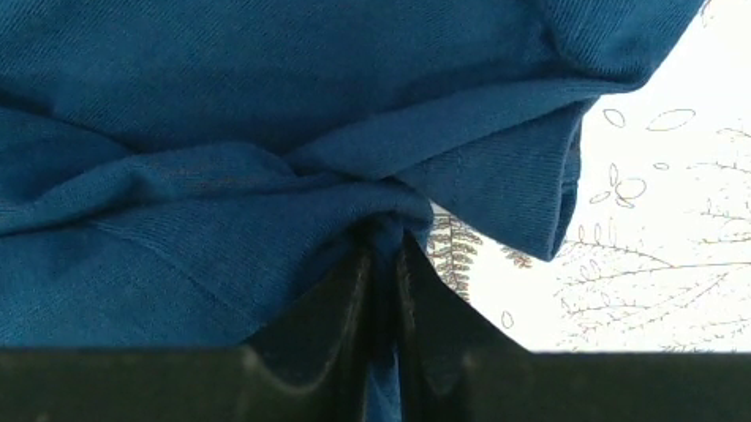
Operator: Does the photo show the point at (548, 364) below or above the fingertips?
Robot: below
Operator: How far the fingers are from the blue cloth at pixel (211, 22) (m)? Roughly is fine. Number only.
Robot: 0.06
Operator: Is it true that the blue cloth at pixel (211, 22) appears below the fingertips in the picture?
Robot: no
